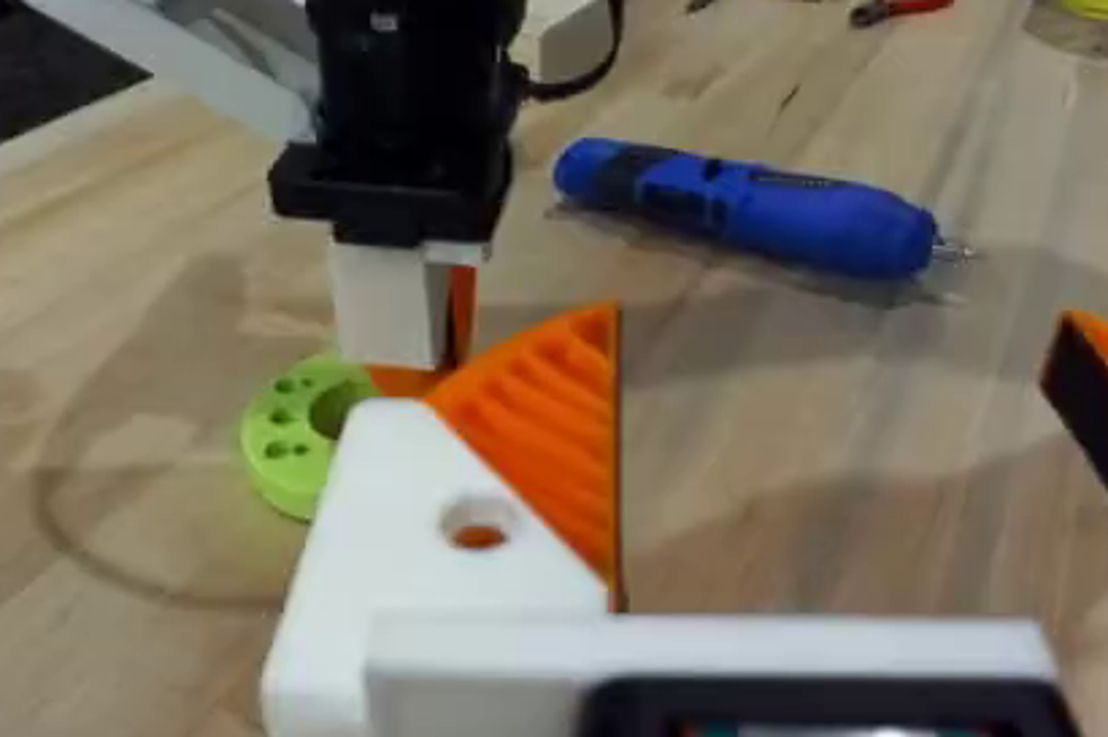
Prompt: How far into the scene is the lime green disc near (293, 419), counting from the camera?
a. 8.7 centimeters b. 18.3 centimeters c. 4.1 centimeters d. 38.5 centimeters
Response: d.

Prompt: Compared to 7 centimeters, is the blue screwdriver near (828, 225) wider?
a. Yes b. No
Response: b.

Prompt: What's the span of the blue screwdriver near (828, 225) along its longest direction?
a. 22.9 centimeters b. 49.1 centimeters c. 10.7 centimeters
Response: a.

